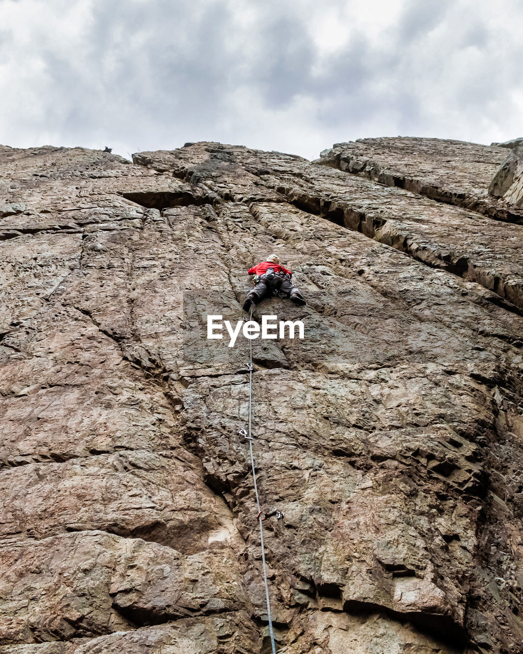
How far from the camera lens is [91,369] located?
17.0 ft

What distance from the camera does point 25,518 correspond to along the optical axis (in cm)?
358

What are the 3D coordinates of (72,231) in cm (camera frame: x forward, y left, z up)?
(845, 370, 187)

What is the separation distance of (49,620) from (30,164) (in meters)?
12.1

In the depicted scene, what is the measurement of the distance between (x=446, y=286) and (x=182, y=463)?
4.84 m

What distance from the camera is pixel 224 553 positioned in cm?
350

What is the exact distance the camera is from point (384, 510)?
11.8 ft

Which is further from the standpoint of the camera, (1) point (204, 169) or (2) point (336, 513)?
(1) point (204, 169)

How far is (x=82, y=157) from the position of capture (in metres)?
12.4

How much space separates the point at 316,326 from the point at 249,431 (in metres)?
2.18

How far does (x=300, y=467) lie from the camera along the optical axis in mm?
4016

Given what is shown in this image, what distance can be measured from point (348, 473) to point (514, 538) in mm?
1427

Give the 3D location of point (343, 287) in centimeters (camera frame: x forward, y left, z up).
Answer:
(689, -131, 62)

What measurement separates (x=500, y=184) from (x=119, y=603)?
991 cm

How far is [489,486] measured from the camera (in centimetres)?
398

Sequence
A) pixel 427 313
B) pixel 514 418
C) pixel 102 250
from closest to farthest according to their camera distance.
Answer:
pixel 514 418, pixel 427 313, pixel 102 250

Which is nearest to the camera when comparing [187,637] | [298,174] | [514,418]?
[187,637]

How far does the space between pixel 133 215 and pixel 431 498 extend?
783 cm

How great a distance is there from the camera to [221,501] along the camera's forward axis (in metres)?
3.99

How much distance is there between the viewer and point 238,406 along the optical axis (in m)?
4.68

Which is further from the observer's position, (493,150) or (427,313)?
(493,150)

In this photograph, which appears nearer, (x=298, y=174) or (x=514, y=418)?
(x=514, y=418)

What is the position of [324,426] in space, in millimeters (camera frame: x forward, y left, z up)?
(4465, -646, -1032)
